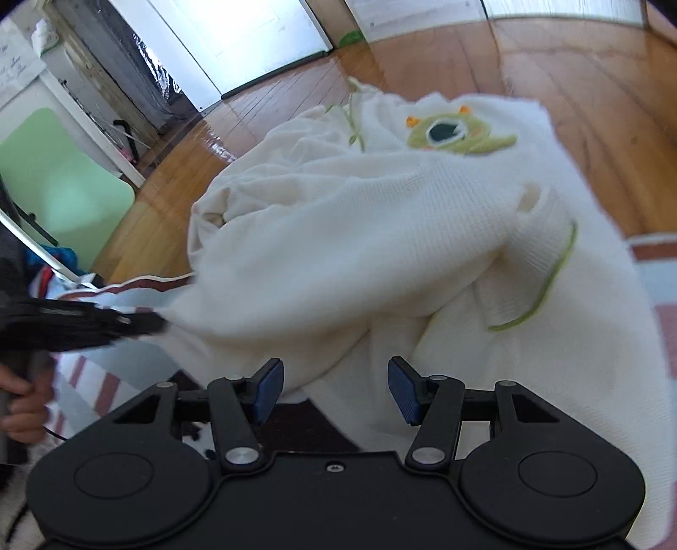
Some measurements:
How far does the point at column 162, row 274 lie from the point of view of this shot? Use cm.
around 45 centimetres

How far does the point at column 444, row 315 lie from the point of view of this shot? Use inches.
around 7 inches

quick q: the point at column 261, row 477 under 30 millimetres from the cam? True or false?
false

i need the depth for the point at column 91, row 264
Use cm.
around 78 centimetres

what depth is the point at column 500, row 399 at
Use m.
around 0.08 metres

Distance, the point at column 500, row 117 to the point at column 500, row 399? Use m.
around 0.32 metres

